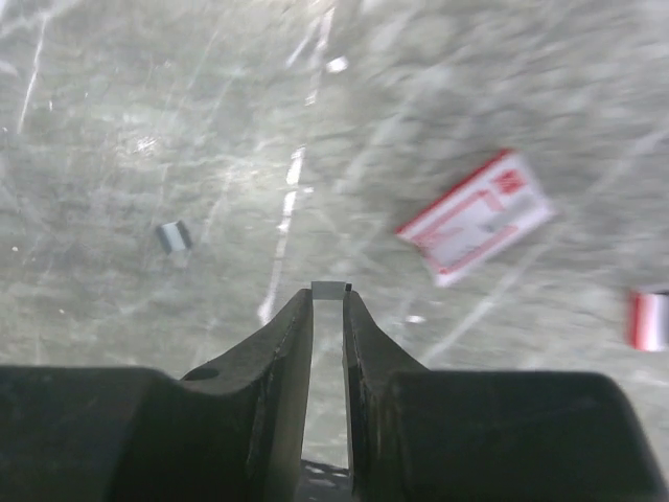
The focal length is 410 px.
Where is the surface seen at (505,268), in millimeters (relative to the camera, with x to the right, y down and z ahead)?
(89, 11, 224)

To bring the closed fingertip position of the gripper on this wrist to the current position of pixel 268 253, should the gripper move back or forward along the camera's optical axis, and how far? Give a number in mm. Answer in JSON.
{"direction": "forward", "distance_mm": 78}

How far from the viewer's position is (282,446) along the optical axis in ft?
0.255

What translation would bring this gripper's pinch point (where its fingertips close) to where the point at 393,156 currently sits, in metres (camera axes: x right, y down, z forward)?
(0.031, -0.064, 0.054)

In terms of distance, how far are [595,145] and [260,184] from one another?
0.165 metres

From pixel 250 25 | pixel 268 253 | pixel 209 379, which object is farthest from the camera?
pixel 268 253

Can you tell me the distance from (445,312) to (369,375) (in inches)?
6.80

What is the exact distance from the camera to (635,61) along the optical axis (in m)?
0.181

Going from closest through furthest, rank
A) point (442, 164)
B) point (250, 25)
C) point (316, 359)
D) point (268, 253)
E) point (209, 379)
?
point (209, 379) < point (250, 25) < point (442, 164) < point (268, 253) < point (316, 359)

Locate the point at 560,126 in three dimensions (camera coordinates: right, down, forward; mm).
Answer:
(104, -58, 193)

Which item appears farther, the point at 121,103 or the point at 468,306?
the point at 468,306

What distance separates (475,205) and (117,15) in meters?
0.186

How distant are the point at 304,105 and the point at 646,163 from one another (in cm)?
16.9

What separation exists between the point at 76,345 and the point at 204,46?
201mm

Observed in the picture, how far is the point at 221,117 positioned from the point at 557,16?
0.518 ft

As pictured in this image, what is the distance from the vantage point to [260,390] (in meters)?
0.063

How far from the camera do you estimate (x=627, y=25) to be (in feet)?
0.576

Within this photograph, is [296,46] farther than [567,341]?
No

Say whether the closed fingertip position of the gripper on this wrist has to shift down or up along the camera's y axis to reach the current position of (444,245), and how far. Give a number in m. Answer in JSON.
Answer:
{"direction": "up", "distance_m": 0.020}

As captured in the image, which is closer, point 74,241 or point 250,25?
point 250,25

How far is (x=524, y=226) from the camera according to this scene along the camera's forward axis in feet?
0.662

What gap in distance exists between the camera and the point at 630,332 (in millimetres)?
237

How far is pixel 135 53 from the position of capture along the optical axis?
0.189 m

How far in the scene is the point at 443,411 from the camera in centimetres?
3.2

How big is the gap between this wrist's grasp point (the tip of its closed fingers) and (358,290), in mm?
86

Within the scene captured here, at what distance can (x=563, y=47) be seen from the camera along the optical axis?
0.180 metres

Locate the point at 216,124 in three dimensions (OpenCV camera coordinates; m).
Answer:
(-0.061, -0.061, 0.200)
